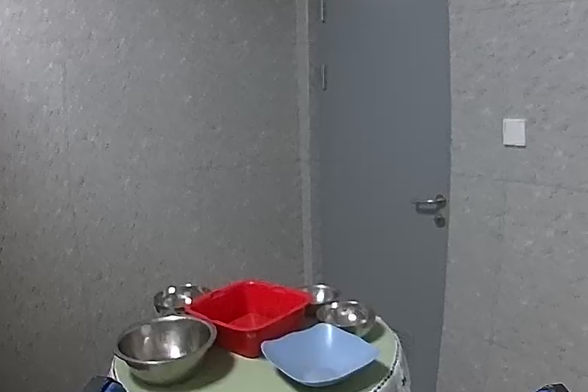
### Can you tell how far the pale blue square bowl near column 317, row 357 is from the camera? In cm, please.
97.0 cm.

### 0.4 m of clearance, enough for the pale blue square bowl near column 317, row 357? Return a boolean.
True

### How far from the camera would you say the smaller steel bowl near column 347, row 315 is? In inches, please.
42.3 in.

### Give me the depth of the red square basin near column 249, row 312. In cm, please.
120.7 cm.

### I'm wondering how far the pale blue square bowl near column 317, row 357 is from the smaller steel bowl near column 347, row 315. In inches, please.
5.6 in.

